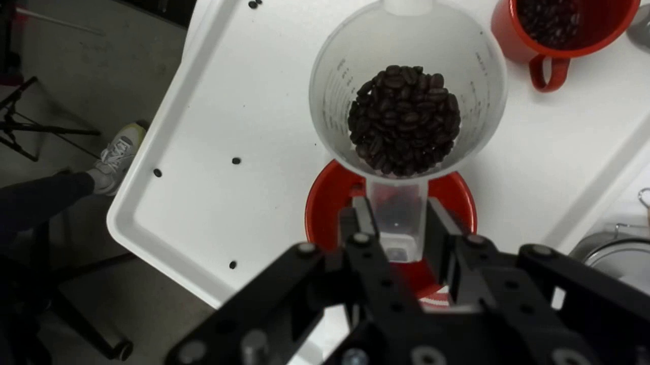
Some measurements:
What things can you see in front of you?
I can see a clear measuring cup of coffee beans, a red bowl-like container, a red mug, a white tray with a few loose beans, and someone's shoe.

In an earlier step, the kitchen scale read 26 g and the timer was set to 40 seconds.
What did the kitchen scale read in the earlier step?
The kitchen scale read 26 g.

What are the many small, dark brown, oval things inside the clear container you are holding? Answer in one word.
Beans

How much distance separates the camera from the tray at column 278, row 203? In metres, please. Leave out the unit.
0.446

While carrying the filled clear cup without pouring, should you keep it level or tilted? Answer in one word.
Level

